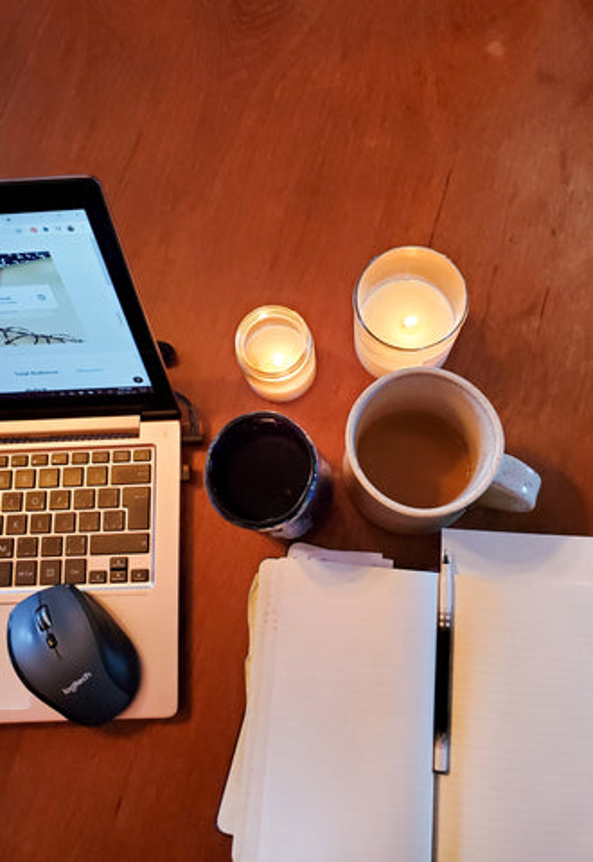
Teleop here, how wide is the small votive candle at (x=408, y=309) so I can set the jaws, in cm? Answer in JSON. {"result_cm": 7.7}
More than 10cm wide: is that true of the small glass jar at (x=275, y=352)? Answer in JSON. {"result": false}
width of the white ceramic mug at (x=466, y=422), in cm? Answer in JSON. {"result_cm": 11.9}
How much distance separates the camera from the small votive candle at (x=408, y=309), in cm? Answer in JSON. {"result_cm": 51.4}
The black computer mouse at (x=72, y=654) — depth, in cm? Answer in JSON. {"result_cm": 45.2}
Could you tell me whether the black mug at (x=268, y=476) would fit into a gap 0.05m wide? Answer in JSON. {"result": false}
